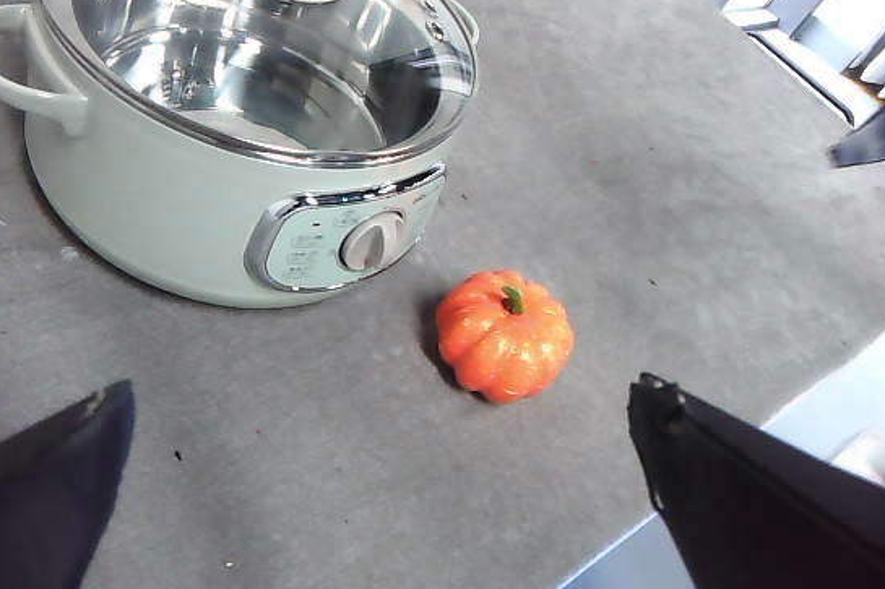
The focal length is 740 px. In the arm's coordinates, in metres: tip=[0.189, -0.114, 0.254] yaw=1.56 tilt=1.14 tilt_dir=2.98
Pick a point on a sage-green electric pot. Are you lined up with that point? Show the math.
Sage-green electric pot: at (163, 203)
Where the gripper would land if it went straight down: below the image
Offset right in the image: about -0.063 m
Offset up in the image: about 0.192 m
Image right, in the arm's axes = (cos(yaw), sin(yaw)) = (cos(1.56), sin(1.56)) = (0.011, 1.000)
Image up, in the arm's axes = (-sin(yaw), cos(yaw)) = (-1.000, 0.011)
Move = offset right * image right + offset up * image up = -0.063 * (0.011, 1.000) + 0.192 * (-1.000, 0.011) = (-0.193, -0.061) m
Goal = tip + move = (0.189, -0.114) + (-0.193, -0.061) = (-0.004, -0.175) m
Distance to move = sqrt((-0.193)^2 + (-0.061)^2) = 0.202 m
Lined up (within 0.02 m)? 0.202 >= 0.02, so no
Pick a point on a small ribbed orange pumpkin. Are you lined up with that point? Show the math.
Small ribbed orange pumpkin: at (504, 335)
Where the gripper would land if it went straight down: below the image
Offset right in the image: about 0.138 m
Offset up in the image: about 0.189 m
Image right, in the arm's axes = (cos(yaw), sin(yaw)) = (cos(1.56), sin(1.56)) = (0.011, 1.000)
Image up, in the arm's axes = (-sin(yaw), cos(yaw)) = (-1.000, 0.011)
Move = offset right * image right + offset up * image up = 0.138 * (0.011, 1.000) + 0.189 * (-1.000, 0.011) = (-0.187, 0.140) m
Goal = tip + move = (0.189, -0.114) + (-0.187, 0.140) = (0.002, 0.026) m
Distance to move = sqrt((-0.187)^2 + 0.140^2) = 0.234 m
Lined up (within 0.02 m)? 0.234 >= 0.02, so no
